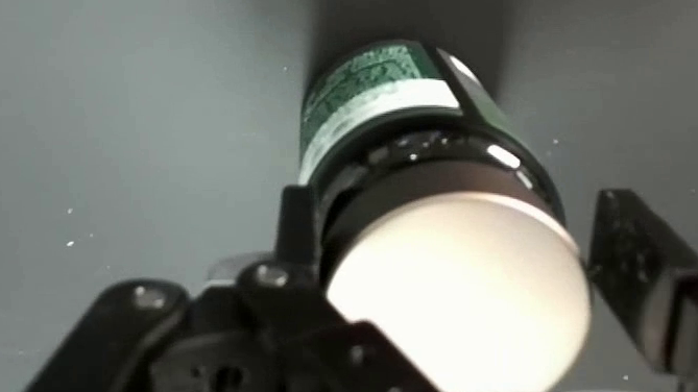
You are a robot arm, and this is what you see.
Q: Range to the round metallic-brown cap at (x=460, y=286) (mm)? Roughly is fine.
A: 152 millimeters
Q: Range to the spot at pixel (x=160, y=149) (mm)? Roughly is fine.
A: 263 millimeters
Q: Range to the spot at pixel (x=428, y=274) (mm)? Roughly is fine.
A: 151 millimeters
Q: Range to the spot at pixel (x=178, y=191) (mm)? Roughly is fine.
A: 270 millimeters
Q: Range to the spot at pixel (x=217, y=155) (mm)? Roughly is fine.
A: 265 millimeters
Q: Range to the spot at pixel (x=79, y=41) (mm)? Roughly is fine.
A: 245 millimeters
